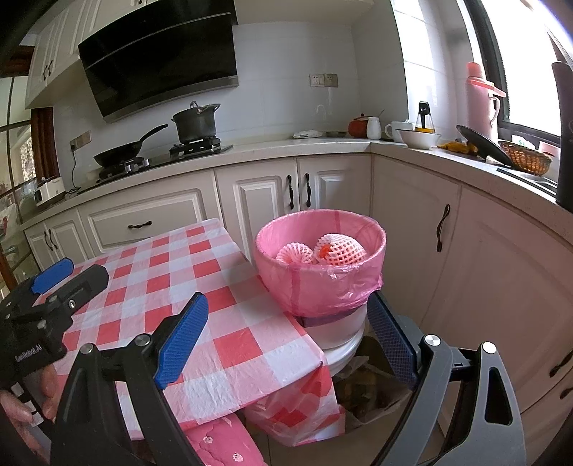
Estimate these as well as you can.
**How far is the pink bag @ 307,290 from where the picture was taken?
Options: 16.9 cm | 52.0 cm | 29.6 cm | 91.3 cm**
29.6 cm

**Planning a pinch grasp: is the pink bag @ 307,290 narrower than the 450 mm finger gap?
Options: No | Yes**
Yes

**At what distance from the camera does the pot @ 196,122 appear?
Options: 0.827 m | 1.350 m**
0.827 m

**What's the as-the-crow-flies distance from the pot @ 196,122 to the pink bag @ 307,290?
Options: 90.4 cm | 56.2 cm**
90.4 cm

